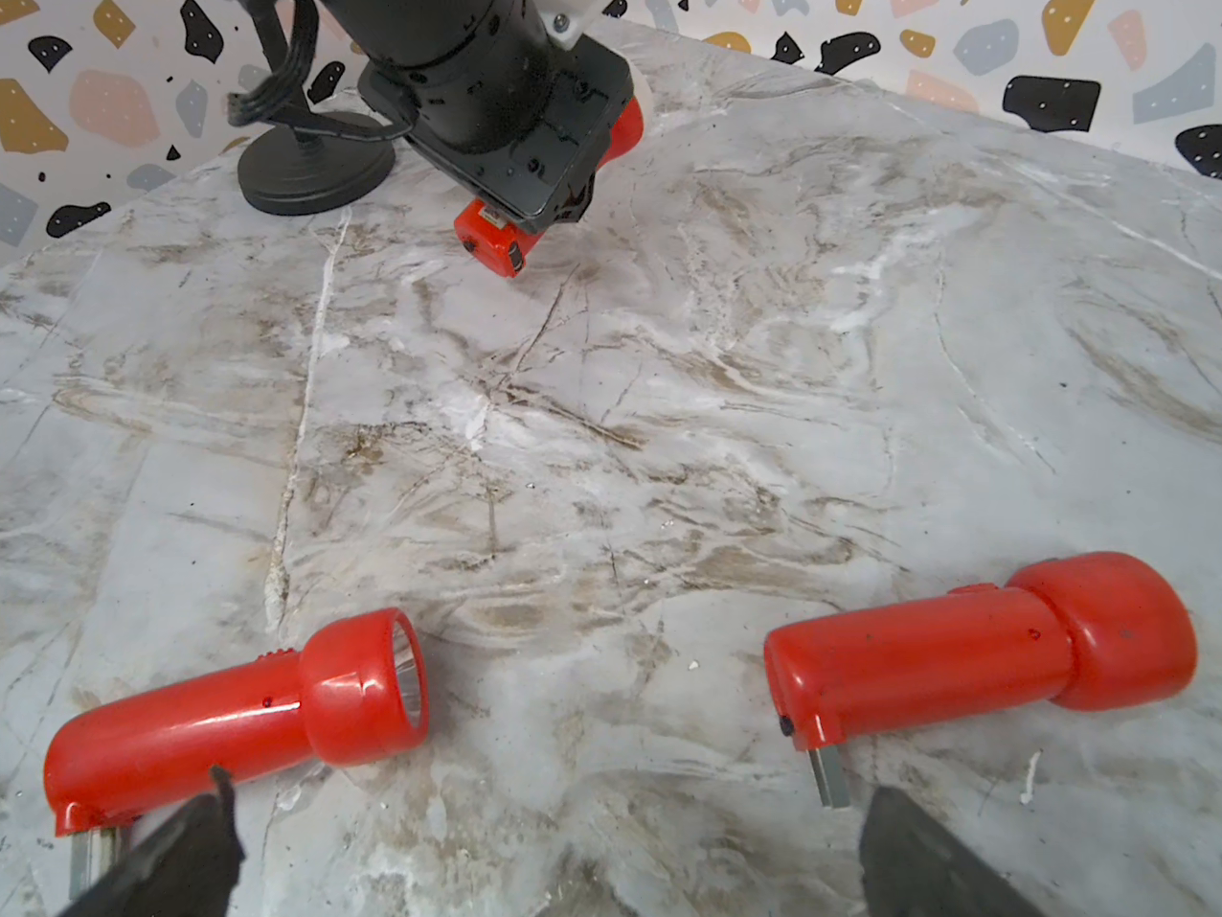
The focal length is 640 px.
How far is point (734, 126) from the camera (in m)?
0.473
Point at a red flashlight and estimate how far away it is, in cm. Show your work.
Pixel: (1080, 635)
Edges: (781, 727), (1176, 594)
Apparent size = √((1176 - 781)² + (727 - 594)²) = 417 px
Real size ≈ 12.5 cm
Depth = focal length × real size / apparent size = 640 × 12.5 / 417 = 19.2 cm
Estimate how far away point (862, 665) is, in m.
0.204
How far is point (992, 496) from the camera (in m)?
0.274
